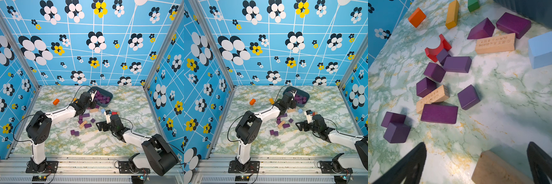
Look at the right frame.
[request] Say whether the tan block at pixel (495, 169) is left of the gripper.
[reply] no
